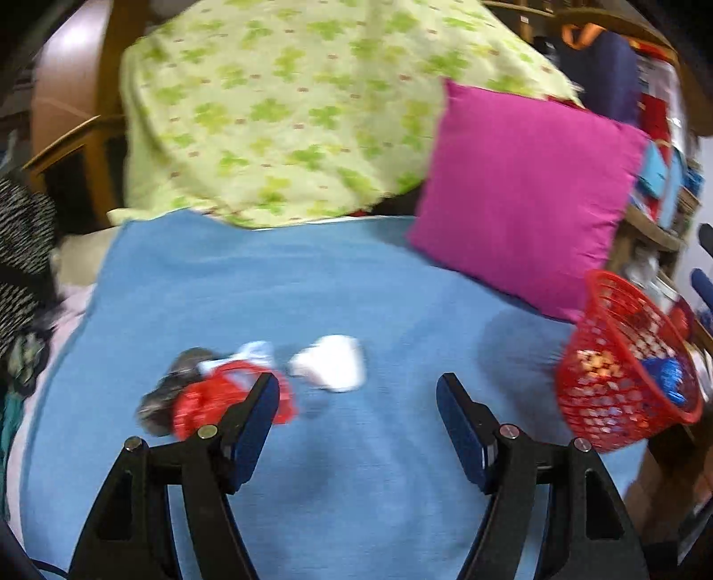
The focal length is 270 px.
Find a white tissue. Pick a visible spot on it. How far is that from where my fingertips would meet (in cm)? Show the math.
Where the fingertips would meet: at (355, 378), depth ≈ 13.1 cm
White tissue: at (333, 363), depth ≈ 25.2 cm
Ahead = object depth − fingertip depth = 25.2 − 13.1 = 12.1 cm
Right of the fingertips ≈ -2.1 cm
Down from the fingertips ≈ 1.8 cm
Straight-line distance = √(ahead² + right² + down²) = √(12.1² + (-2.1)² + 1.8²) = 12.4 cm
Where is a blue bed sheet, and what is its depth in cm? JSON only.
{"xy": [360, 488], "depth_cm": 19.2}
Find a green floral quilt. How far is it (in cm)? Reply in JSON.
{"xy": [266, 113], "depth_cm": 69.7}
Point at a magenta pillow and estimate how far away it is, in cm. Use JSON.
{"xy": [526, 198], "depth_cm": 32.2}
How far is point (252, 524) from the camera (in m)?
0.16
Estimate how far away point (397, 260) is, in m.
0.51
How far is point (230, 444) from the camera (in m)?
0.07
